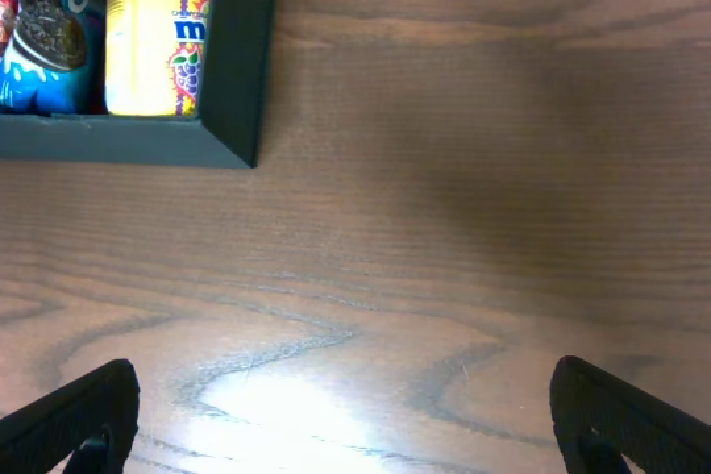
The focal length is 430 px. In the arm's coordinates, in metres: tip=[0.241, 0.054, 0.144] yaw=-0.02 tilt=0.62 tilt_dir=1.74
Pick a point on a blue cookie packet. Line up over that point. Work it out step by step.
Blue cookie packet: at (50, 61)
Spot straight below the gripper: (373, 342)
Gap right in the picture ~ -0.160 m
Gap up in the picture ~ 0.141 m
Picture right, in the arm's axes = (cos(yaw), sin(yaw)) = (cos(-0.02), sin(-0.02)) = (1.000, -0.020)
Picture up, in the arm's axes = (-sin(yaw), cos(yaw)) = (0.020, 1.000)
Move = gap right * picture right + gap up * picture up = -0.160 * (1.000, -0.020) + 0.141 * (0.020, 1.000) = (-0.157, 0.144) m
New position = tip + move = (0.241, 0.054) + (-0.157, 0.144) = (0.084, 0.198) m
Length of the move = sqrt((-0.157)**2 + 0.144**2) = 0.213 m
Already lined up (within 0.02 m)? 0.213 >= 0.02, so no
